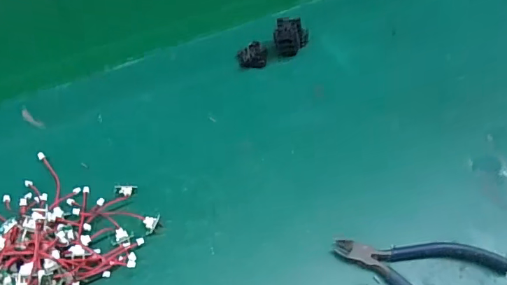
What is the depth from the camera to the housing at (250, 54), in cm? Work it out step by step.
Edge pixels: (236, 54), (268, 54)
Physical span across the view ≈ 2.9 cm
Apparent span = 268 - 236 = 32 px
Focal length ≈ 440 px
Depth = focal length · physical span / apparent span = 440 · 2.9 / 32 = 39.9 cm
